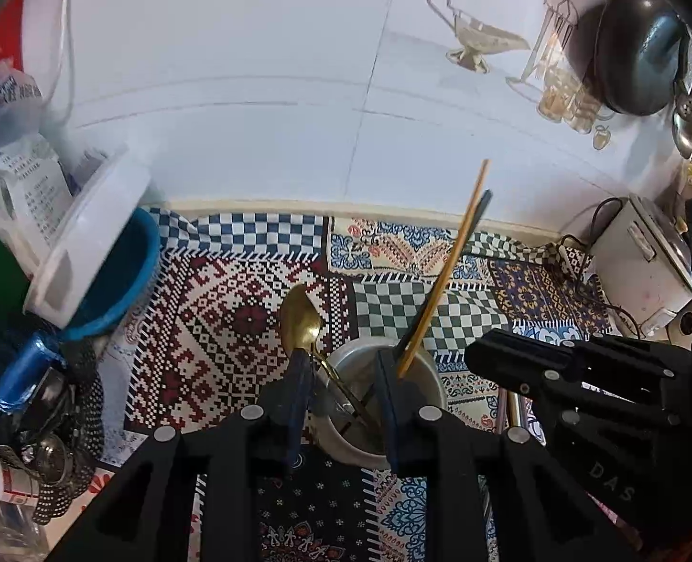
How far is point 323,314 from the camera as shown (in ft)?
1.02

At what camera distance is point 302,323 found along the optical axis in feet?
0.47

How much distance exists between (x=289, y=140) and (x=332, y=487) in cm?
34.2

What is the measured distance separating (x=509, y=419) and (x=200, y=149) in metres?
0.46

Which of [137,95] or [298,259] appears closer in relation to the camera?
[137,95]

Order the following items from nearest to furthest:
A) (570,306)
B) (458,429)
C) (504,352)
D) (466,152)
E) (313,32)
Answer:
(458,429), (504,352), (313,32), (466,152), (570,306)

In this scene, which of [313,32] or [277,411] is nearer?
[277,411]

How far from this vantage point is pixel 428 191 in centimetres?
36.8

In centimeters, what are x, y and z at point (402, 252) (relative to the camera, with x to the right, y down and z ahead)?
(7.3, -3.7, 37.4)

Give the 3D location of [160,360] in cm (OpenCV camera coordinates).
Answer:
(-18.3, 7.8, 24.1)

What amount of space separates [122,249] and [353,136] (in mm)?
303

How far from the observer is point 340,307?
1.047 ft

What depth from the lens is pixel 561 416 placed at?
2.87 inches

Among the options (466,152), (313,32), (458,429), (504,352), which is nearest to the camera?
(458,429)

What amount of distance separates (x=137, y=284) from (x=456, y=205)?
40.7 centimetres

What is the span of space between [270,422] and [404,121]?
31.2 cm

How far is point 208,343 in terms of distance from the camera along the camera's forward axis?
0.868 feet

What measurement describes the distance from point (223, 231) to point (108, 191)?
0.18 metres

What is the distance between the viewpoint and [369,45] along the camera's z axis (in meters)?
0.21

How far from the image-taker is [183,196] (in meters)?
0.32

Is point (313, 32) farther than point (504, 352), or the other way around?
point (313, 32)

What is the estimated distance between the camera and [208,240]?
1.088 ft

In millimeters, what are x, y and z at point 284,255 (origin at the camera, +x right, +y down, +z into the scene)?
(-74, -31, 349)
